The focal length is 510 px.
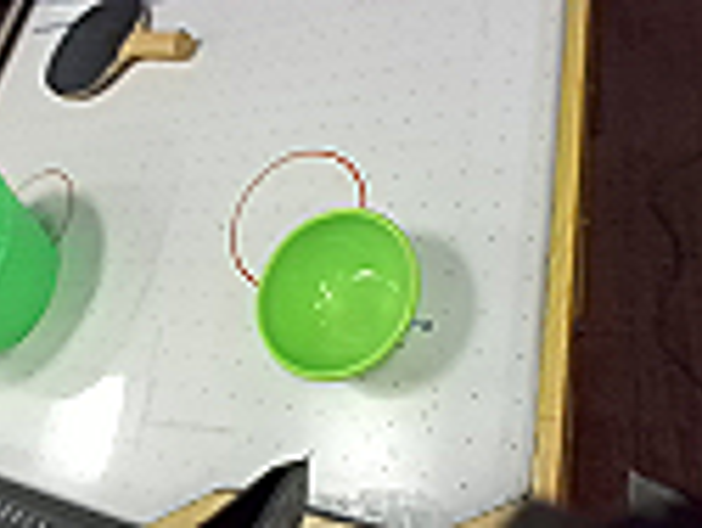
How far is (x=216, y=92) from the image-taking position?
522 mm

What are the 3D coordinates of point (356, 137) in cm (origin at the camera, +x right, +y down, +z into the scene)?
(0.5, -10.4, 41.9)

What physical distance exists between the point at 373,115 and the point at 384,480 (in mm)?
278

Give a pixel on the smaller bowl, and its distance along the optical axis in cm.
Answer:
(339, 294), 35.5 cm

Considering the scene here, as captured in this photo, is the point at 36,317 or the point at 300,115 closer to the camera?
the point at 300,115

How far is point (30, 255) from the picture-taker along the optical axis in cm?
48.5

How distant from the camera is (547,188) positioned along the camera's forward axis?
1.078ft

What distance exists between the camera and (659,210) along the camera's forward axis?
0.984 meters

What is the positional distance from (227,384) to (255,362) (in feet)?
0.091

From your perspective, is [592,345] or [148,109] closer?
[148,109]

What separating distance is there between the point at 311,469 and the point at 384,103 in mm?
284

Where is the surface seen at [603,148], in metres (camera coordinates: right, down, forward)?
(0.560, -0.256, 1.084)

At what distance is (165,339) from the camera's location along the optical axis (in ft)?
1.414

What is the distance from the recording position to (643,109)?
1.071 metres

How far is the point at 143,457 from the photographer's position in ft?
1.297

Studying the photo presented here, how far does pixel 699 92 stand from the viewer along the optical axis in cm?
102.6

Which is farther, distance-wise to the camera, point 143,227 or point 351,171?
point 143,227

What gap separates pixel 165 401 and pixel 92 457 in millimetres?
77
